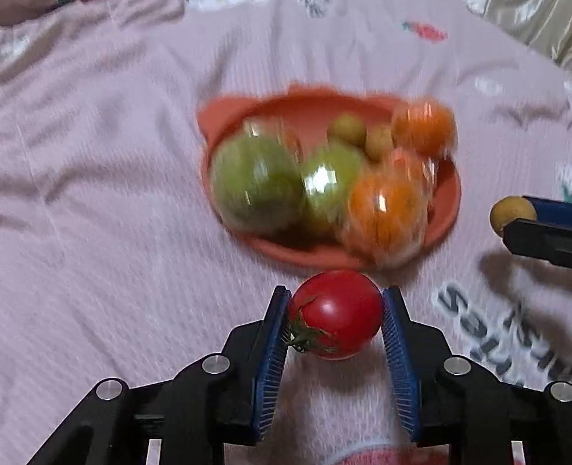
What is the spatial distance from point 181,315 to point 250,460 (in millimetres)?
69

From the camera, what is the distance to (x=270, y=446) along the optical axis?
0.126 meters

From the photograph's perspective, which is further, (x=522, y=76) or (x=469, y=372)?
(x=522, y=76)

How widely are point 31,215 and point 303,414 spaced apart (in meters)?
0.180

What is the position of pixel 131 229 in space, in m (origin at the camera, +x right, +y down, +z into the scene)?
(-0.080, -0.001, 0.174)

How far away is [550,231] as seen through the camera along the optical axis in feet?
0.417

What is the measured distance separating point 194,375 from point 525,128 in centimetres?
34.9

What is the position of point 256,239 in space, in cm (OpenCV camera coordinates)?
(-1.4, 0.3, 16.9)

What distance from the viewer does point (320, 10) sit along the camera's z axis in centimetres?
36.8

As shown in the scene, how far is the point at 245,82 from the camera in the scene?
0.253 m

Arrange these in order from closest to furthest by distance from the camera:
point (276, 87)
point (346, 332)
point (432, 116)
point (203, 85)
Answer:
point (346, 332) < point (432, 116) < point (203, 85) < point (276, 87)

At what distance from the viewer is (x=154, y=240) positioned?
0.563ft

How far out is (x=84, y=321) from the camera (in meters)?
0.142

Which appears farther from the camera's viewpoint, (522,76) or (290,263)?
(522,76)

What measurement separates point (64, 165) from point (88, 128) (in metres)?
0.030

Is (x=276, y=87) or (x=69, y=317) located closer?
(x=69, y=317)

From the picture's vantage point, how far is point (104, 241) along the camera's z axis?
0.555 feet

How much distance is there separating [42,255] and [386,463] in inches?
7.70

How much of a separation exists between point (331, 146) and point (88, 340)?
0.156 metres

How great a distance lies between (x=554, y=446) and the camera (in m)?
0.047

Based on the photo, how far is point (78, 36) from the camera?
277 millimetres

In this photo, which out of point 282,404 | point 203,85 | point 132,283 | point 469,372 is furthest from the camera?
point 203,85

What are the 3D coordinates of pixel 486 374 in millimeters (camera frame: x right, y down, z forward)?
(46, 34, 70)
